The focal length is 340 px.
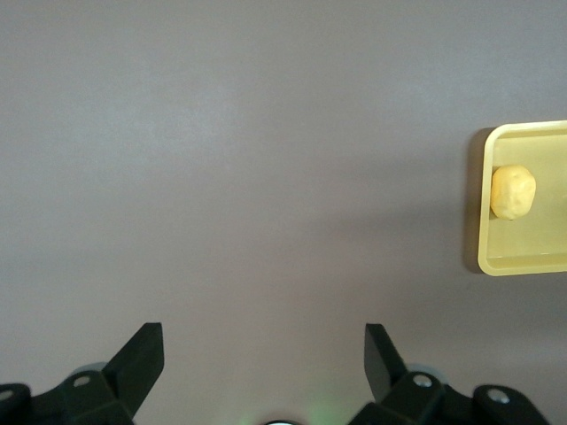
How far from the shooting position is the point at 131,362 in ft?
0.389

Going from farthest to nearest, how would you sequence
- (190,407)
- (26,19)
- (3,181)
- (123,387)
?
1. (190,407)
2. (3,181)
3. (26,19)
4. (123,387)

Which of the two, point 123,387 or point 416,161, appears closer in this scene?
point 123,387

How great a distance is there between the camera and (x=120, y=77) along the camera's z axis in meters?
0.557

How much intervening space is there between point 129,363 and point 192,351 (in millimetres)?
599

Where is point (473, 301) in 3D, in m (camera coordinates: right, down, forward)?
(0.351, 0.160, 0.638)

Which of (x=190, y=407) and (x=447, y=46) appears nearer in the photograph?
(x=447, y=46)

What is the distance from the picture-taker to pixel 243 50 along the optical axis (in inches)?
21.60

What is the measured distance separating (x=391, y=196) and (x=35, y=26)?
2.103ft

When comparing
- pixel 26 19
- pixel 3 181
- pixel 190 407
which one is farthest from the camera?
pixel 190 407

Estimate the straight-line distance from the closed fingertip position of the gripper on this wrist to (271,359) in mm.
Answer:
547

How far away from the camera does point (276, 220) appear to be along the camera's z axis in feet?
1.992

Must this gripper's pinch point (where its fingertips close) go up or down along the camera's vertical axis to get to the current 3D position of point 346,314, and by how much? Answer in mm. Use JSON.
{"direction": "down", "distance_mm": 123}

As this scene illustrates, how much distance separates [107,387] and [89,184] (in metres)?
0.582

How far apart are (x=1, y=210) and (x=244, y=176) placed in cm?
43.8

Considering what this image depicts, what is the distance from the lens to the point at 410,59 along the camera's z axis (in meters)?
0.551

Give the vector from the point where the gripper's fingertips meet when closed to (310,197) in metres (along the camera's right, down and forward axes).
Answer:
(0.052, -0.096, 0.434)

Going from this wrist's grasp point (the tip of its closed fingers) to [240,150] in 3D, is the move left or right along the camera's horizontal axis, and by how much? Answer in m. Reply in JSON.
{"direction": "left", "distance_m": 0.067}

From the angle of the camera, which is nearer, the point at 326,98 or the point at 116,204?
the point at 326,98

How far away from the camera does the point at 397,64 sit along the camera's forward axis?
55.2 cm

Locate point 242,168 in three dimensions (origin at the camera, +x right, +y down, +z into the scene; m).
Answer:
(-0.075, -0.081, 0.588)

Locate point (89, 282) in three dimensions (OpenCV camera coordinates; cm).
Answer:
(-36.5, 12.2, 63.4)

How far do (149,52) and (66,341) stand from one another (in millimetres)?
558

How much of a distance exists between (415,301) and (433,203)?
0.187 m

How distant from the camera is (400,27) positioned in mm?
540

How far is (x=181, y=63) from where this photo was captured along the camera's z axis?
55.3cm

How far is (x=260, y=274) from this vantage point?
62.8cm
